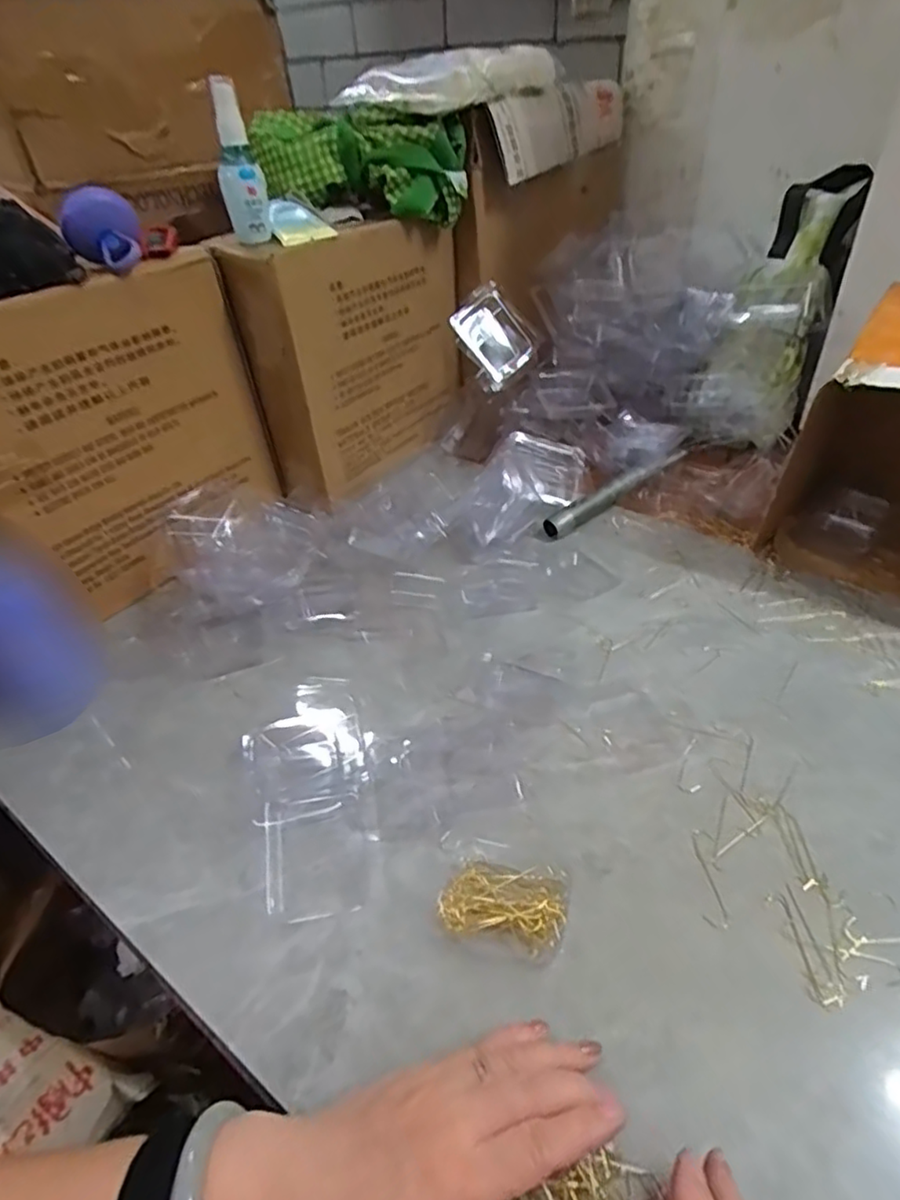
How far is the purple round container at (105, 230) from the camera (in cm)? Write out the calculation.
Edge pixels: (108, 188), (108, 270)
Physical size ≈ 6.7 cm
Apparent size = 270 − 188 = 82 px
Focal length ≈ 630 px
Distance from the camera = focal length × physical size ÷ apparent size = 630 × 6.7 ÷ 82 = 51.5 cm
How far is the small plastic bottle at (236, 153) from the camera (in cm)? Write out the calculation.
Edge pixels: (220, 75), (255, 245)
Physical size ≈ 15.6 cm
Apparent size = √((255 − 220)² + (245 − 75)²) = 174 px
Distance from the camera = focal length × physical size ÷ apparent size = 630 × 15.6 ÷ 174 = 56.5 cm
